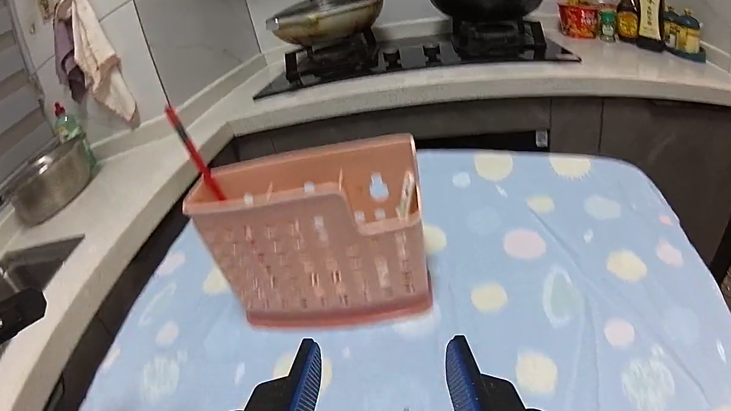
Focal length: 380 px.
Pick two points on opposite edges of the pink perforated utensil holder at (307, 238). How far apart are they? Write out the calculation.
True size ≈ 15.7 cm
Edge pixels: (295, 152), (321, 325)
Size in pixels = √((321 − 295)² + (325 − 152)²) = 175 px
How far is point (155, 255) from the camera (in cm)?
52.3
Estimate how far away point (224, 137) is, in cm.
73.1
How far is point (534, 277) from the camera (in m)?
0.348
